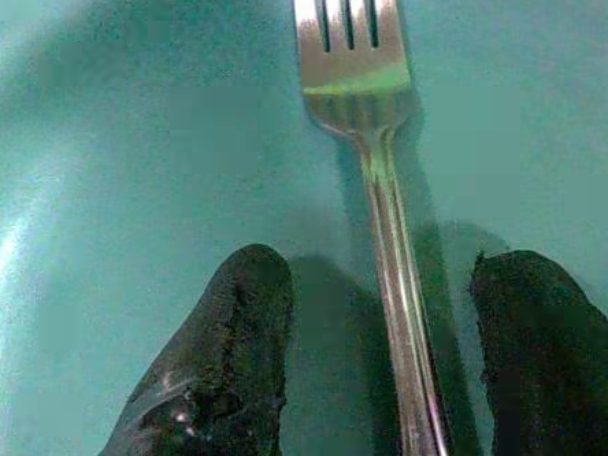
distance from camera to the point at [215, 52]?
Around 11.6 cm.
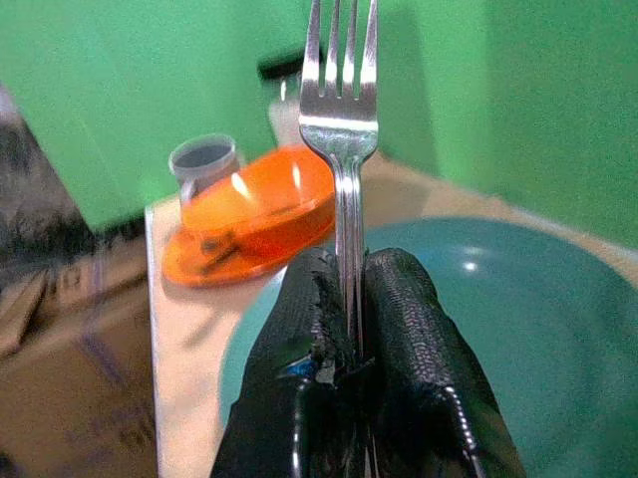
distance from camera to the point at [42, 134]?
Around 56.7 cm.
